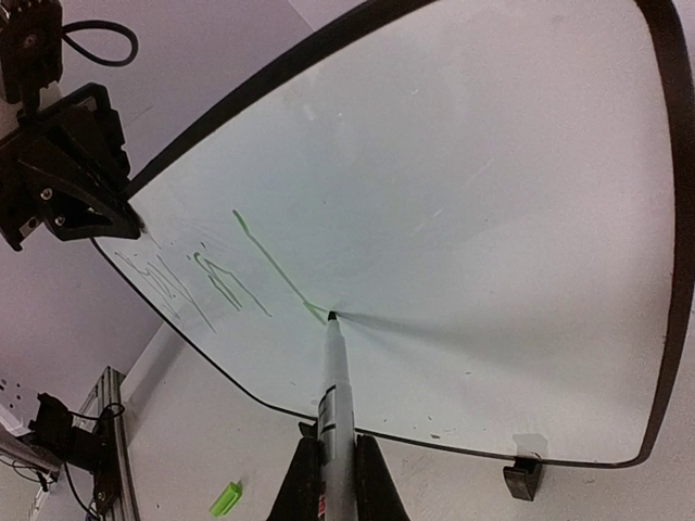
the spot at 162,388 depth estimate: 49.5 cm
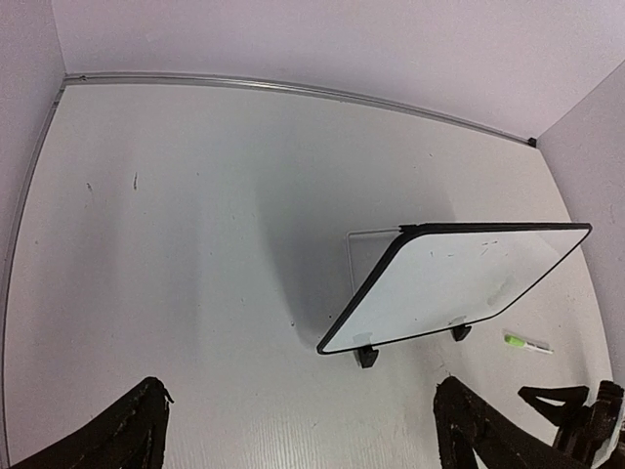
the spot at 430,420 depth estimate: 36.0 cm
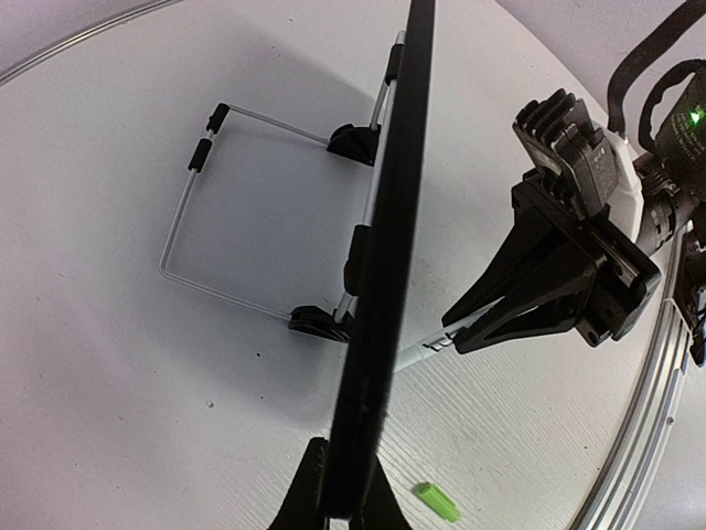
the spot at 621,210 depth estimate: 14.9 cm
